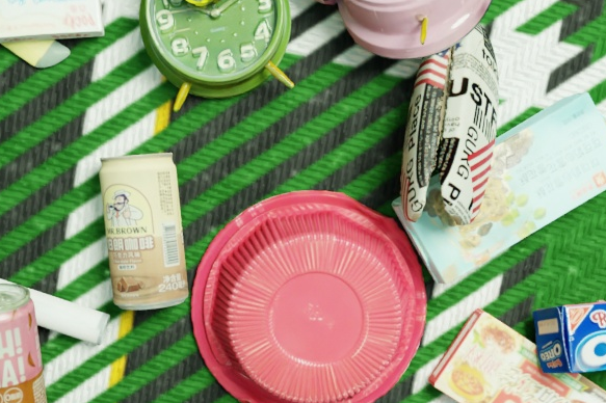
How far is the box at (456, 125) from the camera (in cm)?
71.0
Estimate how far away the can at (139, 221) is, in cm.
73.4
